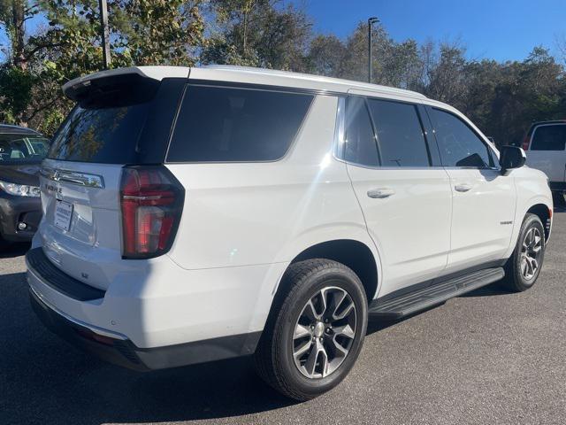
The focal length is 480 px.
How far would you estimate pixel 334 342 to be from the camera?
3.03 meters

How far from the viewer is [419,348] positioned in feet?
12.0

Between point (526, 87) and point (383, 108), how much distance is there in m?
31.4

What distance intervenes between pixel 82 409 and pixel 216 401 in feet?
2.55

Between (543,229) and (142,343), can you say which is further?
(543,229)

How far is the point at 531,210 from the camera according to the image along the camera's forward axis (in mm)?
5141

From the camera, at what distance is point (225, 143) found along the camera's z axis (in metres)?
2.56

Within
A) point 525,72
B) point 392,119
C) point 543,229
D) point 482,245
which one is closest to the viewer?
point 392,119

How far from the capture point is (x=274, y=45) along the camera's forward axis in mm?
28703

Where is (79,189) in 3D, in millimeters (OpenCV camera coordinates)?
(-1104, -122, 2598)

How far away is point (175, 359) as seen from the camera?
2408mm

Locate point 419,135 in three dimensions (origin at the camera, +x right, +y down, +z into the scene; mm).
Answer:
(1081, -605, 3795)

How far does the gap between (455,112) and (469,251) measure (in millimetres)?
1221

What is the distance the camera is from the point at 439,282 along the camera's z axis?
13.0 feet

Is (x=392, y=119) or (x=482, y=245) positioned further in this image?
(x=482, y=245)

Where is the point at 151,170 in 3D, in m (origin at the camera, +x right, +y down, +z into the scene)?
(-0.63, -0.20, 2.31)

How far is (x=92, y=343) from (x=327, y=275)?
134 cm

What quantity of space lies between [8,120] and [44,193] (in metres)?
12.6

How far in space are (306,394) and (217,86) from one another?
185 cm

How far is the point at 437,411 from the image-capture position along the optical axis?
282 cm

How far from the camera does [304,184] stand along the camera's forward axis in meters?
2.75

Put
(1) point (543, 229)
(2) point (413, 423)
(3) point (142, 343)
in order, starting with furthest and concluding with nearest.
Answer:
(1) point (543, 229) → (2) point (413, 423) → (3) point (142, 343)

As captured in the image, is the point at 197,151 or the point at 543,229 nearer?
the point at 197,151
